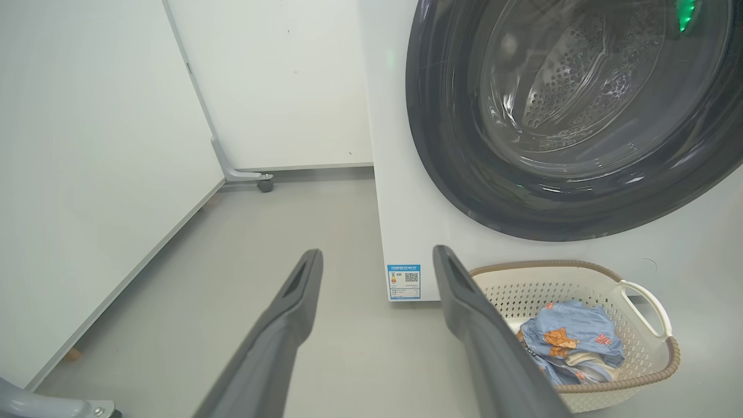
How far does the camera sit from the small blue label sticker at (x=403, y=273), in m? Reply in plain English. From the viewpoint of this photo, the small blue label sticker at (x=403, y=273) is 0.560 metres away.
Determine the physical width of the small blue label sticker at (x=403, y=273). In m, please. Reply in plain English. From the image, the width of the small blue label sticker at (x=403, y=273) is estimated at 0.062 metres.
